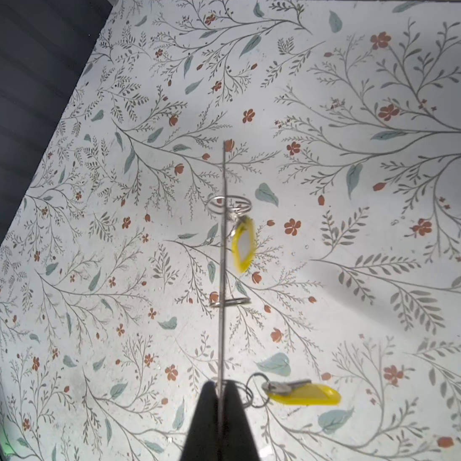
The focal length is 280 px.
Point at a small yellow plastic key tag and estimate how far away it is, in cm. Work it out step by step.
Location: (301, 392)
Opposite edges: (265, 392), (338, 392)
Span in pixels = 338 - 265 = 73 px
True span ≈ 6.3 cm
Depth = focal length × true span / span in pixels = 280 × 6.3 / 73 = 24.2 cm
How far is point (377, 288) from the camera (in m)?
0.241
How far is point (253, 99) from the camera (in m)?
0.342
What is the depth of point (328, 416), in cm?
23.9
